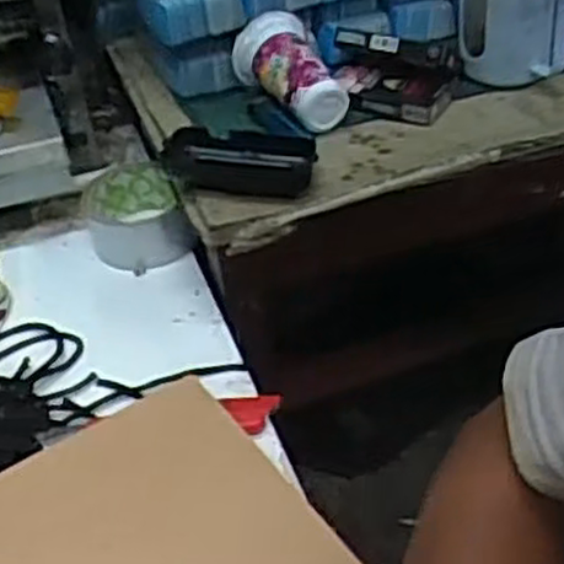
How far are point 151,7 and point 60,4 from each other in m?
0.076

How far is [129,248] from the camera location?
750 mm

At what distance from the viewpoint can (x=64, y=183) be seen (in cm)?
79.1

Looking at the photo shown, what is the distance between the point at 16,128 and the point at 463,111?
355 mm

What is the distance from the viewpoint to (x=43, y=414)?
0.636 metres

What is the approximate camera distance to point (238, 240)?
2.146ft

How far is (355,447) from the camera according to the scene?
1369 millimetres

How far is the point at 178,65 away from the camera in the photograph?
781mm

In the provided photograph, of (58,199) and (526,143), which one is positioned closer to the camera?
(526,143)

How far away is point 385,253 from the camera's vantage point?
0.756 m

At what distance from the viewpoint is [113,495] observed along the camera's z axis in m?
0.520

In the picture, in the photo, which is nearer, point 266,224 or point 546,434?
point 546,434

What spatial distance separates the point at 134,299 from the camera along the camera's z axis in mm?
730

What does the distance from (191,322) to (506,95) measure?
0.324m

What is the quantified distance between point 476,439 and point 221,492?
0.518ft

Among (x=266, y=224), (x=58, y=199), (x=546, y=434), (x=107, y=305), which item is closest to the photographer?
(x=546, y=434)

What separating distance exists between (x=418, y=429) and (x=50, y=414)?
86.5cm

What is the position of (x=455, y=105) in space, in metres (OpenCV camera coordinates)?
(0.141, -0.145, 0.749)

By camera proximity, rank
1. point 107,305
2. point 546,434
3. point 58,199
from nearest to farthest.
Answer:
point 546,434
point 107,305
point 58,199

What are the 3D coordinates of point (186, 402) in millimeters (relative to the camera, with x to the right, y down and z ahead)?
(-57, 71, 554)

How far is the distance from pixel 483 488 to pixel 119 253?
0.410 m

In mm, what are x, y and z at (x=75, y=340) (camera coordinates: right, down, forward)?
(-153, 44, 700)

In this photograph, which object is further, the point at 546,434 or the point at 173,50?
the point at 173,50
